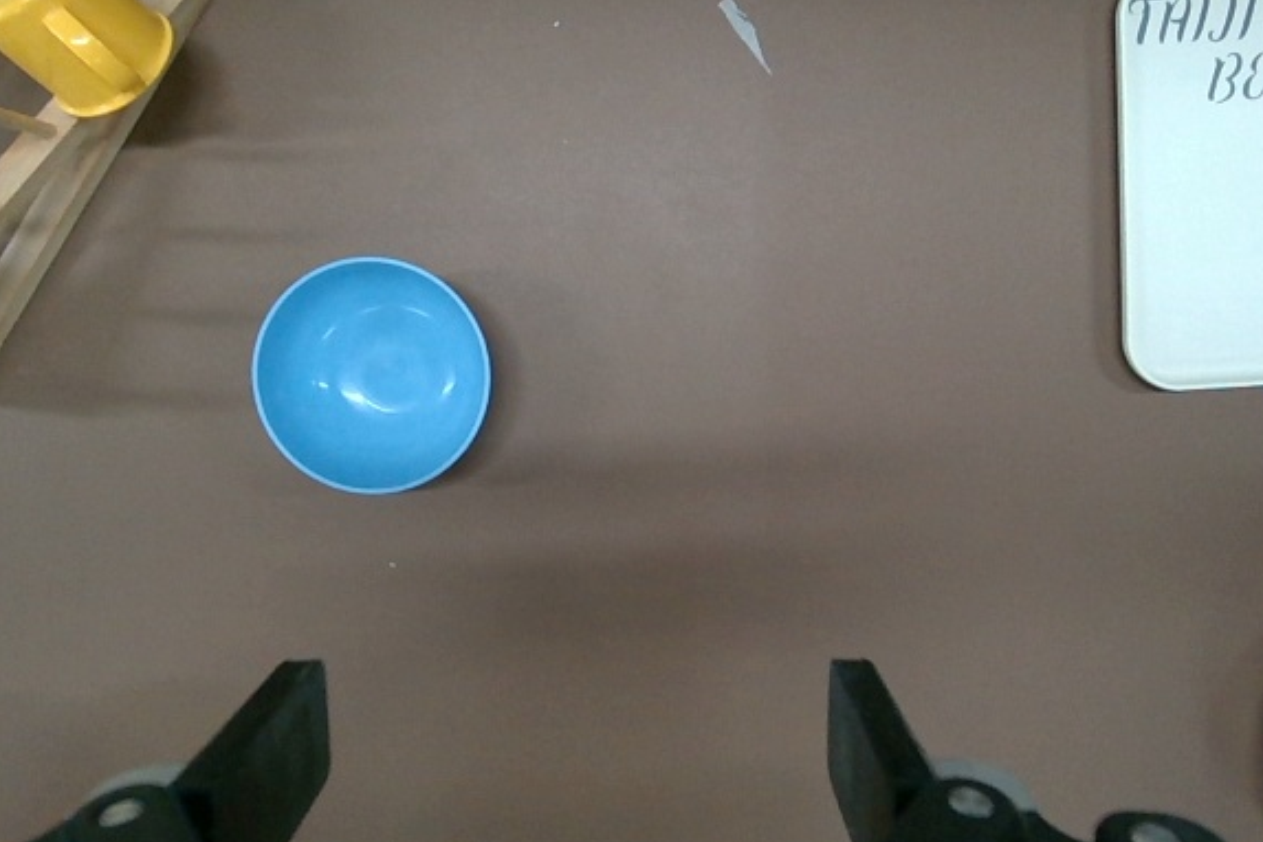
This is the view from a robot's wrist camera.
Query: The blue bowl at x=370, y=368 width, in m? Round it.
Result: 0.13 meters
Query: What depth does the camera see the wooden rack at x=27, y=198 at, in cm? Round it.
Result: 47 centimeters
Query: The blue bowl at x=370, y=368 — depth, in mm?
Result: 516 millimeters
